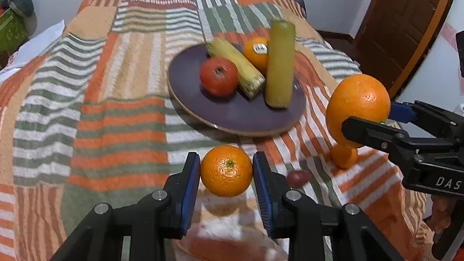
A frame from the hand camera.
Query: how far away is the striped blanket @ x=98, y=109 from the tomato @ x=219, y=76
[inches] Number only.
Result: 6.1
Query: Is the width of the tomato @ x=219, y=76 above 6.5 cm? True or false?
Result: false
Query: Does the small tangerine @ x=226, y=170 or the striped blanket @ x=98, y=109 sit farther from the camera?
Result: striped blanket
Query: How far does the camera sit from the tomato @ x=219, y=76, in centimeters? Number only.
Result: 22.5
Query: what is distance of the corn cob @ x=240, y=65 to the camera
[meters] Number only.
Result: 0.259
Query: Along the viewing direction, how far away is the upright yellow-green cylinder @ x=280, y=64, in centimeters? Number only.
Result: 23.6
